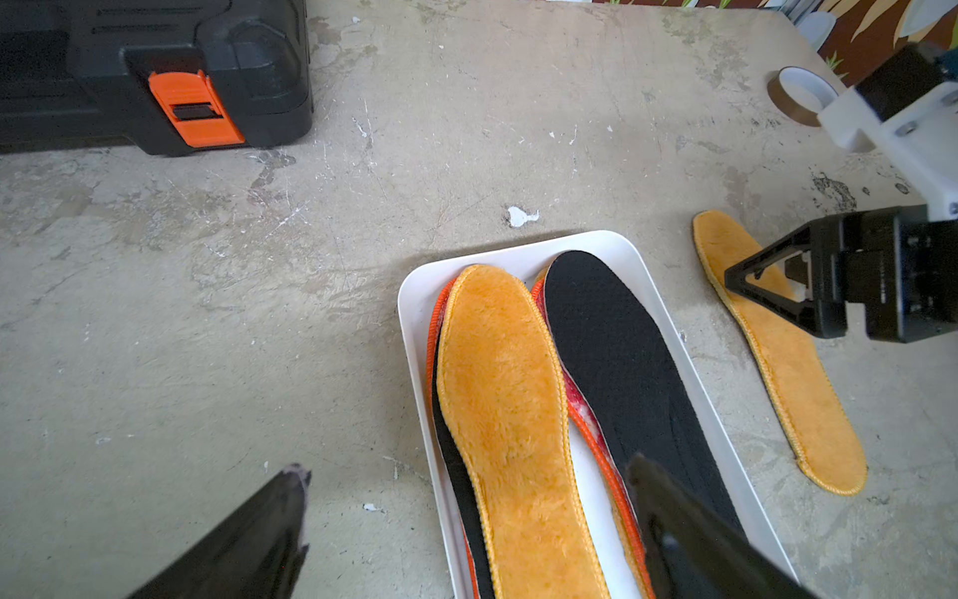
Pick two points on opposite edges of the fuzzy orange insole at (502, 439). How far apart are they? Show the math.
Actual span ≈ 6.7 cm
Edge pixels: (459, 449), (567, 426)
Span in the image = √((567 − 459)² + (449 − 426)²) = 110 px
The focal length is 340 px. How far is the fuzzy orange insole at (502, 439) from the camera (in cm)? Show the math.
Distance from the camera = focal length × actual span ÷ span in the image = 340 × 6.7 ÷ 110 = 20.7 cm
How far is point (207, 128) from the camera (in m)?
0.244
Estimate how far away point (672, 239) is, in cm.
32.4
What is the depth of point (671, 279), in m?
0.306
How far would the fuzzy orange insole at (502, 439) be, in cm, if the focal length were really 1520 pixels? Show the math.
Distance from the camera = focal length × actual span ÷ span in the image = 1520 × 6.7 ÷ 110 = 92.6 cm
